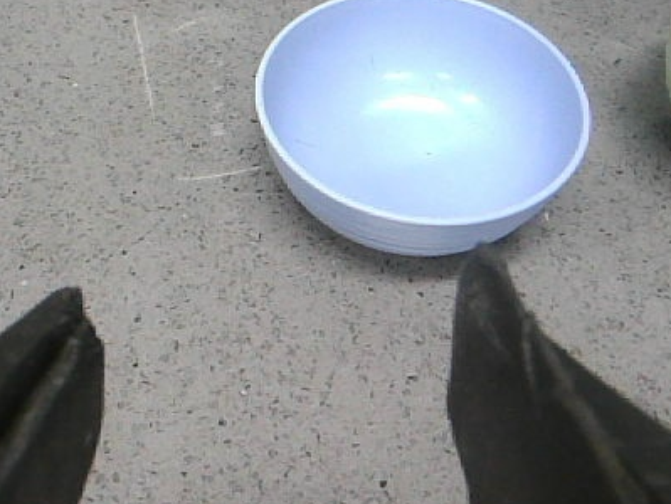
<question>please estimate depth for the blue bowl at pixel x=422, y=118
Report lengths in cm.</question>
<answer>38.7 cm</answer>
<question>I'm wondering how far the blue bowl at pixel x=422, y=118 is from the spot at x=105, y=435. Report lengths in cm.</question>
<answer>19.8 cm</answer>
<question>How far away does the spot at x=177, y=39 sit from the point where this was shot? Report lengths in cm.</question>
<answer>42.1 cm</answer>
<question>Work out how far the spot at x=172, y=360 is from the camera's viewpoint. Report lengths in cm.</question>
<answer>31.7 cm</answer>
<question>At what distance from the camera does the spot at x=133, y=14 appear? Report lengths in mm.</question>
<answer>430 mm</answer>
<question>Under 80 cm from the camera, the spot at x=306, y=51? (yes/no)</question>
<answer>yes</answer>
